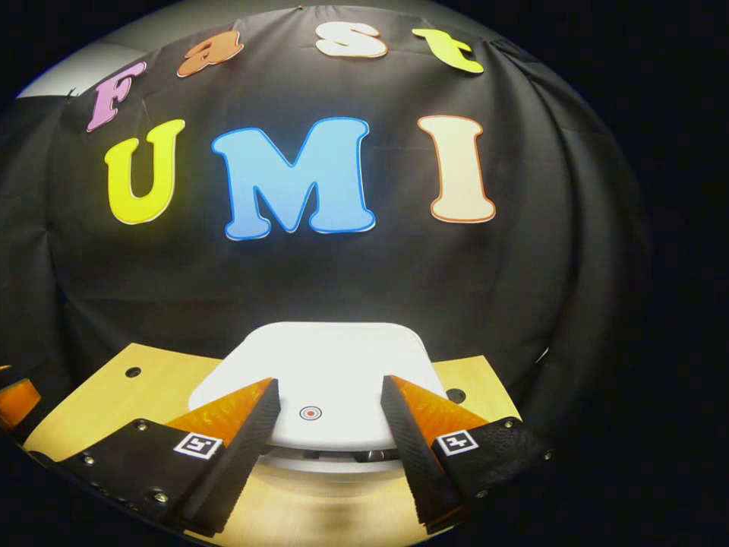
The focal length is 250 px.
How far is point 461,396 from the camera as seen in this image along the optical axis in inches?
18.95

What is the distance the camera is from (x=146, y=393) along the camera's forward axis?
0.328 meters

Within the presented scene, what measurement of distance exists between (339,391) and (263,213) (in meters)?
0.441

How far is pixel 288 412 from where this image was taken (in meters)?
0.131

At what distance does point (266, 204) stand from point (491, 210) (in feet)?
1.695

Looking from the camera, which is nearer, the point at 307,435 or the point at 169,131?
the point at 307,435

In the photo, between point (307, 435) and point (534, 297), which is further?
point (534, 297)

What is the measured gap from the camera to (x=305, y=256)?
512 millimetres

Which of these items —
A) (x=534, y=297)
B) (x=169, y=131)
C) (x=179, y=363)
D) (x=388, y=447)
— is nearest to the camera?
(x=388, y=447)

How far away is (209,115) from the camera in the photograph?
36.0 cm

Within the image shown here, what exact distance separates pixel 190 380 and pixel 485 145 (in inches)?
38.33

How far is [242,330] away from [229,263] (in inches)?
8.15

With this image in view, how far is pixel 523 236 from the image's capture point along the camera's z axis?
53.6 cm

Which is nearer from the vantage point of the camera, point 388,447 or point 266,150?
point 388,447

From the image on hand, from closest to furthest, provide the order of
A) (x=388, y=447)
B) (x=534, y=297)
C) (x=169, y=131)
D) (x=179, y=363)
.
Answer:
(x=388, y=447) < (x=169, y=131) < (x=179, y=363) < (x=534, y=297)

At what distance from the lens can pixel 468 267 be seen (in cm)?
55.7

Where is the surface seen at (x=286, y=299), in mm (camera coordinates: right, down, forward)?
(-180, 69, 541)

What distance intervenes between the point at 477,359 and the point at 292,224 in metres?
0.641

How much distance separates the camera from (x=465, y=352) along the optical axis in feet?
2.115

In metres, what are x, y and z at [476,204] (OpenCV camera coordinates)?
(0.267, -0.181, 0.507)

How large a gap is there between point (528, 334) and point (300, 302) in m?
0.697

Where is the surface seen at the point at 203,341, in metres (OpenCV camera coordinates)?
(-0.446, 0.218, 0.548)

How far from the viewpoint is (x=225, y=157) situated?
41.1 cm
